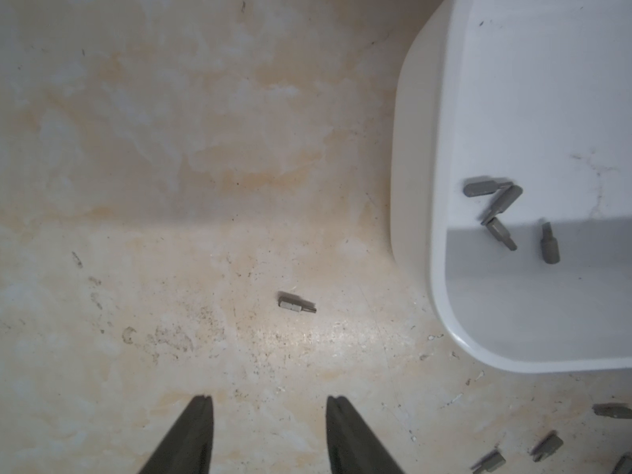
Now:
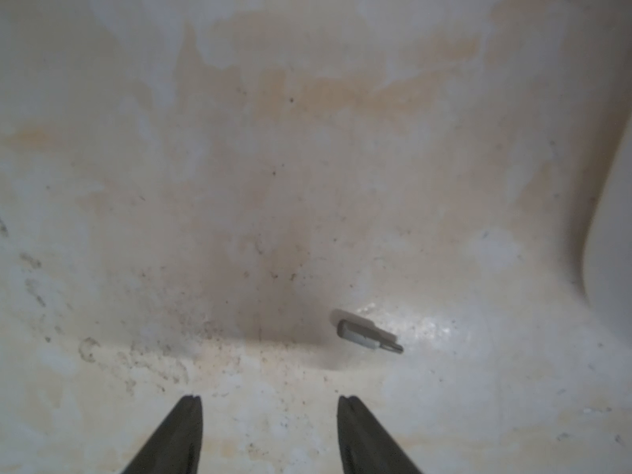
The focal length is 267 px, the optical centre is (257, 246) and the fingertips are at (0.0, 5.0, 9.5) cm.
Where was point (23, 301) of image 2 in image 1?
[88, 307]
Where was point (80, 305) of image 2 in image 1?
[124, 305]
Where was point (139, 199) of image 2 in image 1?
[160, 239]
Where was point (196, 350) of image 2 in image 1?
[196, 327]
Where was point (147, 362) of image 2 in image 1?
[166, 339]
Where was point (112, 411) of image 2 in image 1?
[143, 378]
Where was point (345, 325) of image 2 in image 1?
[282, 300]
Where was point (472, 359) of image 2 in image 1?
[358, 313]
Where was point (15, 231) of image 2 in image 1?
[86, 264]
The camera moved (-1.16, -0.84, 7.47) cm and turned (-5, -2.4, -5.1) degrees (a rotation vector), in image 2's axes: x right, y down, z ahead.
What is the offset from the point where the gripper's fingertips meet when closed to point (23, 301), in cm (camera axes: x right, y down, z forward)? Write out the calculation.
Match in image 1: (88, 307)
Lens distortion: small
Corrected for the turn = (88, 307) rotated by (5, 2.4, 5.1) degrees = (102, 268)
Shift in x = 102 - 23 = 79 px
Pixels from centre = 102 - 257 = -155 px
Depth = (focal length * move right - pixels from centre * move ahead) / shift = (267 * (-1.16) - (-155) * 7.47) / 79 = (-309.72 - (-1157.85)) / 79 = 848.13 / 79 = 10.7 cm
Right of the camera = (x - centre x) * depth / focal length = (23 - 257) * 10.7 / 267 = -9.4 cm
Down from the camera = (y - centre y) * depth / focal length = (301 - 246) * 10.7 / 267 = 2.2 cm
Offset = (right, down, depth) - fingertips = (-9.4, 2.2, 10.7) - (0.0, 5.0, 9.5) = (-9.4, -2.8, 1.2) cm
Between the fingers? no
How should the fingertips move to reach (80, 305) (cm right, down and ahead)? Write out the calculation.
Match in image 1: (124, 305)
Lens distortion: small
Corrected for the turn = (124, 305) rotated by (5, 2.4, 5.1) degrees = (136, 269)
Shift in x = 136 - 80 = 56 px
Pixels from centre = 136 - 257 = -121 px
Depth = (focal length * move right - pixels from centre * move ahead) / shift = (267 * (-1.16) - (-121) * 7.47) / 56 = (-309.72 - (-903.87)) / 56 = 594.15 / 56 = 10.6 cm
Right of the camera = (x - centre x) * depth / focal length = (80 - 257) * 10.6 / 267 = -7.0 cm
Down from the camera = (y - centre y) * depth / focal length = (305 - 246) * 10.6 / 267 = 2.3 cm
Offset = (right, down, depth) - fingertips = (-7.0, 2.3, 10.6) - (0.0, 5.0, 9.5) = (-7.0, -2.7, 1.1) cm
Between the fingers? no
